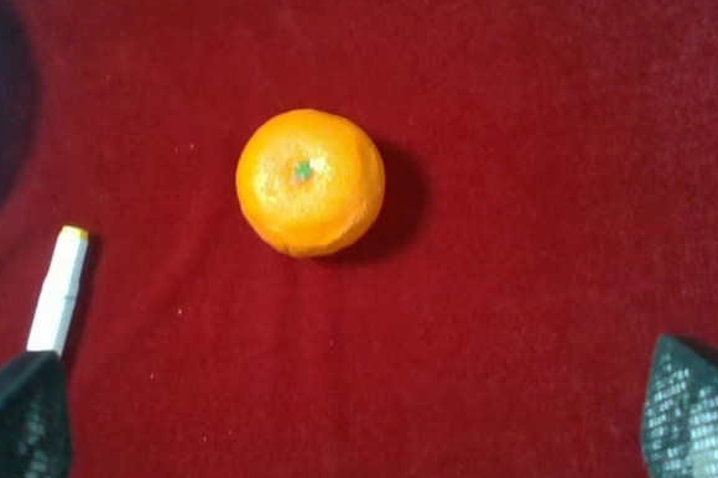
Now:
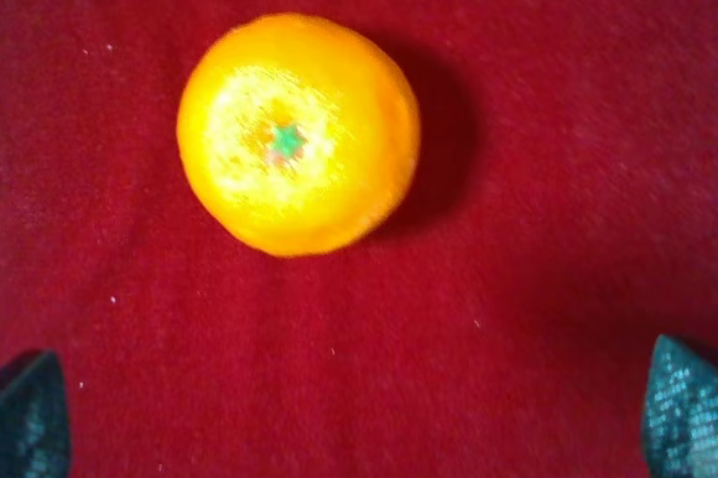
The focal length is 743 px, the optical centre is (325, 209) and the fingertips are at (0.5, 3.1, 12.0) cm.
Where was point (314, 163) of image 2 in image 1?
[319, 182]
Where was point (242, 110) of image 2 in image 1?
[277, 155]
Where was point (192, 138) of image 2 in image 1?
[246, 173]
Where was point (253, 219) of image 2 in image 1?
[281, 218]
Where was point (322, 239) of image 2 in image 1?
[324, 234]
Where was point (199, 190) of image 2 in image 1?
[248, 206]
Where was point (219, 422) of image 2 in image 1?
[249, 402]
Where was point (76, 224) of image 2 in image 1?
[158, 260]
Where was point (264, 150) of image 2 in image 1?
[289, 175]
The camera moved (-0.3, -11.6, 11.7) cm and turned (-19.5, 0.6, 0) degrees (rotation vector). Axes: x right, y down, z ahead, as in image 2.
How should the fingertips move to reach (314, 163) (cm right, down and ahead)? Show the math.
In image 1: (319, 182)
Lens distortion: small
With the camera's turn undone = (319, 182) rotated by (19.5, -0.6, 0) degrees = (310, -85)
Parallax in y = -85 - 163 = -248 px
Pixels from centre = -85 - 209 = -294 px
Depth = (focal length · move down - pixels from centre · move ahead) / parallax = (743 · (-11.6) - (-294) · 11.7) / (-248) = (-8618.8 - (-3439.8)) / (-248) = -5179 / (-248) = 20.9 cm
Right of the camera = (x - centre x) · depth / focal length = (314 - 325) · 20.9 / 743 = -0.3 cm
Down from the camera = (y - centre y) · depth / focal length = (163 - 209) · 20.9 / 743 = -1.3 cm
From the fingertips = (right, down, depth) - fingertips = (-0.3, -1.3, 20.9) - (0.5, 3.1, 12.0) = (-0.8, -4.4, 8.9) cm
Between the fingers? no
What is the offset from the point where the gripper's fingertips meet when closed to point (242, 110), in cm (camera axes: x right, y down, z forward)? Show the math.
In image 1: (277, 155)
Lens distortion: small
With the camera's turn undone = (277, 155) rotated by (19.5, -0.6, 0) degrees = (264, -117)
Parallax in y = -117 - 110 = -227 px
Pixels from centre = -117 - 209 = -326 px
Depth = (focal length · move down - pixels from centre · move ahead) / parallax = (743 · (-11.6) - (-326) · 11.7) / (-227) = (-8618.8 - (-3814.2)) / (-227) = -4804.6 / (-227) = 21.2 cm
Right of the camera = (x - centre x) · depth / focal length = (242 - 325) · 21.2 / 743 = -2.4 cm
Down from the camera = (y - centre y) · depth / focal length = (110 - 209) · 21.2 / 743 = -2.8 cm
From the fingertips = (right, down, depth) - fingertips = (-2.4, -2.8, 21.2) - (0.5, 3.1, 12.0) = (-2.9, -5.9, 9.2) cm
Between the fingers? no
